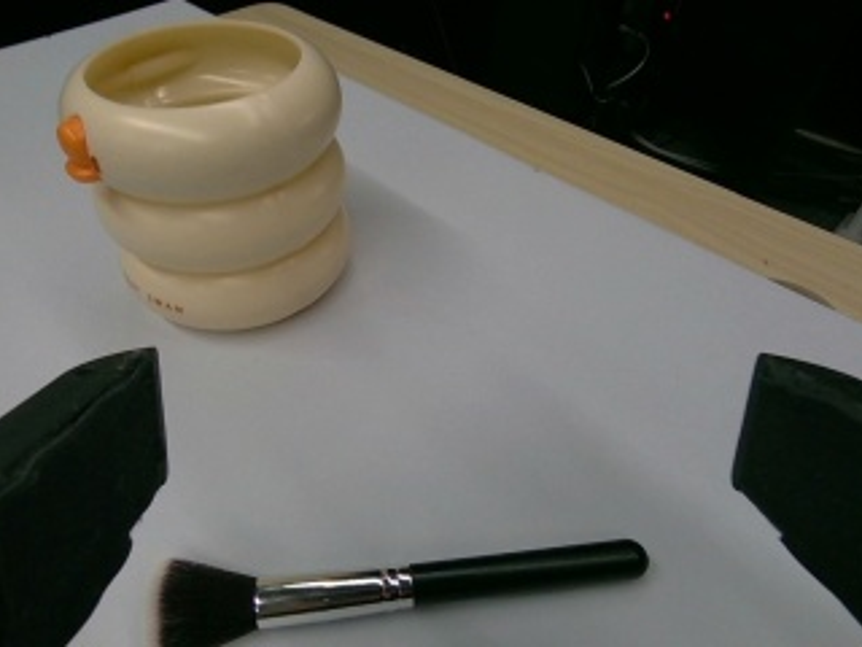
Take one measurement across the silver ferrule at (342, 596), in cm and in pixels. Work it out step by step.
Actual size ≈ 4.5 cm
Opposite edges: (257, 603), (410, 592)
Apparent size = √((410 − 257)² + (603 − 592)²) = 153 px
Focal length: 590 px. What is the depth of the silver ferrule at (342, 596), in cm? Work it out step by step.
Distance from the camera = focal length × actual size / apparent size = 590 × 4.5 / 153 = 17.4 cm
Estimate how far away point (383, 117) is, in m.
0.384
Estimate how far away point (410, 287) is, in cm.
27.3
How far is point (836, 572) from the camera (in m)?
0.071
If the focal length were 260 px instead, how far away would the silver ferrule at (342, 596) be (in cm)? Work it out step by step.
Distance from the camera = focal length × actual size / apparent size = 260 × 4.5 / 153 = 7.6 cm
